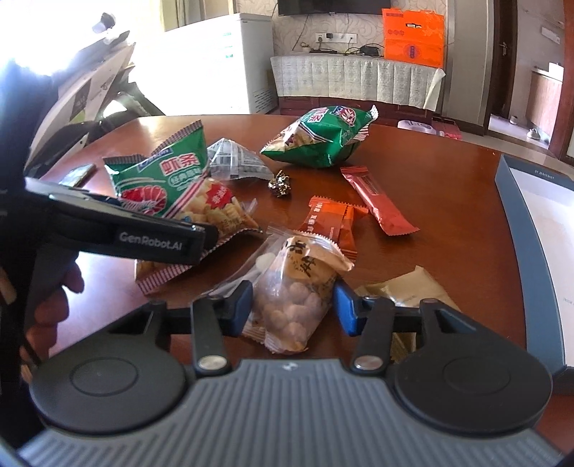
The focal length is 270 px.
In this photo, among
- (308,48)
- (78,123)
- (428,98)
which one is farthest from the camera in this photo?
(308,48)

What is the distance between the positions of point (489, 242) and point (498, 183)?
0.432 feet

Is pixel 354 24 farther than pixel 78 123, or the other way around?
pixel 354 24

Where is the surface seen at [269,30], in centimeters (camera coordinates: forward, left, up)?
(180.3, 19.3, 159.9)

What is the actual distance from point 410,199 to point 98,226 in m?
0.28

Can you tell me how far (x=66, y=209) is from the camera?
8.9 cm

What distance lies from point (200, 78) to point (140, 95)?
837mm

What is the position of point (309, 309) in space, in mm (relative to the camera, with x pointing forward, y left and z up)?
(122, -8, -42)

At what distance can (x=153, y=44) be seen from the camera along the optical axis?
1681 millimetres

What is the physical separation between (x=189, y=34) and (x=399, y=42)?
154.0cm

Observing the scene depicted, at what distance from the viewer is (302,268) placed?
0.12 metres

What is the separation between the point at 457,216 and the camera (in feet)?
0.80

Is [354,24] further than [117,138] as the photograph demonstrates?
Yes

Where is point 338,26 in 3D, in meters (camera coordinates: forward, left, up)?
(1.749, -0.381, 1.628)

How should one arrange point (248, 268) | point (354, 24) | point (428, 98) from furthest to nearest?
point (354, 24), point (428, 98), point (248, 268)

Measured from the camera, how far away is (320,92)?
180.1 centimetres

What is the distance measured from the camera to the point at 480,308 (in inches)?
6.19

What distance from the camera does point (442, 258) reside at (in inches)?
7.97

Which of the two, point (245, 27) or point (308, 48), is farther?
point (308, 48)

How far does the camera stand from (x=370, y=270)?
201 millimetres

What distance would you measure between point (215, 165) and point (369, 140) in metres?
0.25

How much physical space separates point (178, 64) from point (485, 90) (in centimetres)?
253.2

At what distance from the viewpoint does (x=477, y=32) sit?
1.26 m
